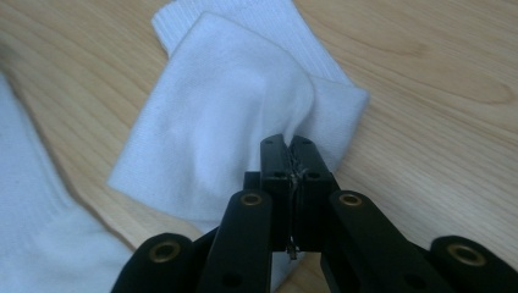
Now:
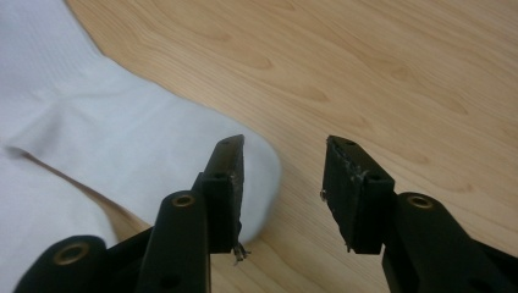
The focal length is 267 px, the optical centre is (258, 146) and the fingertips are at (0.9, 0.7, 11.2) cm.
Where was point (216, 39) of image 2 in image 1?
[405, 54]
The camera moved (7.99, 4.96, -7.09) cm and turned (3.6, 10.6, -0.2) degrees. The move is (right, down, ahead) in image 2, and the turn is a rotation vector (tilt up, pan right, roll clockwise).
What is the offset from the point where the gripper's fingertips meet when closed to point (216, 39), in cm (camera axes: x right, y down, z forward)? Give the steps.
In image 1: (405, 54)
Lens distortion: small
With the camera's turn undone = (405, 54) rotated by (-3.6, -10.6, 0.2) degrees = (344, 79)
Parallax in x = 344 − 216 = 128 px
Pixels from centre = 344 − 258 = 86 px
Depth = (focal length × move right − pixels from centre × move ahead) / parallax = (267 × 7.99 − 86 × (-7.09)) / 128 = (2133.33 − (-609.74)) / 128 = 2743.07 / 128 = 21.4 cm
Right of the camera = (x − centre x) × depth / focal length = (216 − 258) × 21.4 / 267 = -3.4 cm
Down from the camera = (y − centre y) × depth / focal length = (39 − 146) × 21.4 / 267 = -8.6 cm
From the fingertips = (right, down, depth) − fingertips = (-3.4, -8.6, 21.4) − (0.9, 0.7, 11.2) = (-4.3, -9.3, 10.2) cm
Between the fingers? no
